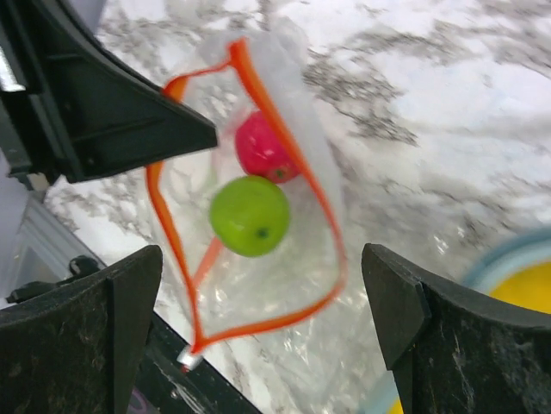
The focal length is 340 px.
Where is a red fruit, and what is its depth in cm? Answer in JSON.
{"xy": [263, 157], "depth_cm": 32.7}
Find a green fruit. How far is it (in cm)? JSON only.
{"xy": [250, 215], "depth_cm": 30.1}
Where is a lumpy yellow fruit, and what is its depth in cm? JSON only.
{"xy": [527, 289], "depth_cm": 22.9}
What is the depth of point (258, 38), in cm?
42.4
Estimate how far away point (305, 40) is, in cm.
39.6
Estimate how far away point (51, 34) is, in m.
0.16
